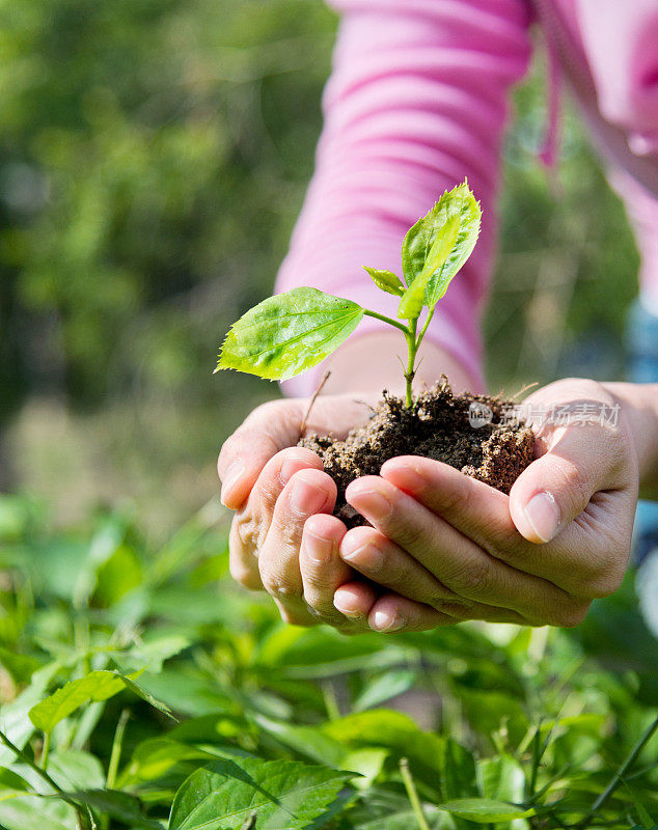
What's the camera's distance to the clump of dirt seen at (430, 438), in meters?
0.512 m.
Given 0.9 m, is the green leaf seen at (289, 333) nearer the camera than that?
Yes
